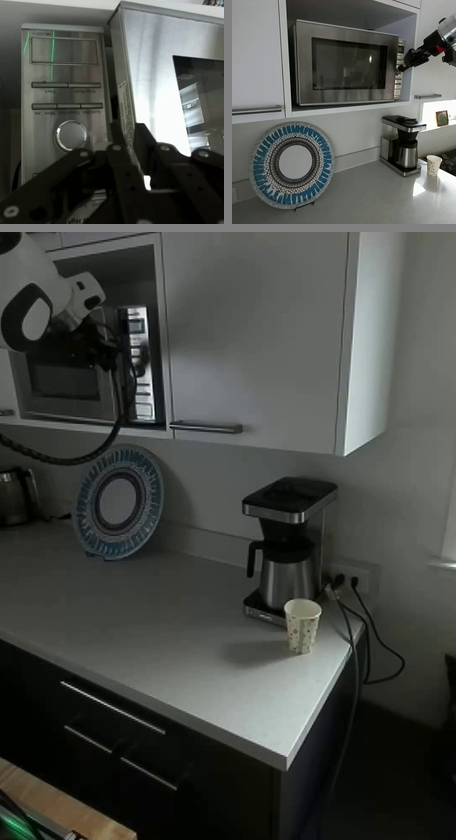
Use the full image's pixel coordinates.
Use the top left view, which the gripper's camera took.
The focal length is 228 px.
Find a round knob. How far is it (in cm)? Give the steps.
Pixel: (71, 134)
Edge pixels: (55, 139), (86, 130)
Size in the image = √((86 − 55)² + (139 − 130)²) = 32 px
Physical size ≈ 2.9 cm
Distance from the camera = focal length × physical size / size in the image = 228 × 2.9 / 32 = 20.7 cm
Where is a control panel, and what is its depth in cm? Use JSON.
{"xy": [68, 71], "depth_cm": 22.9}
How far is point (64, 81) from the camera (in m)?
0.23
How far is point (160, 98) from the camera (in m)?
0.20
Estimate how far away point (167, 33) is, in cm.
22.5
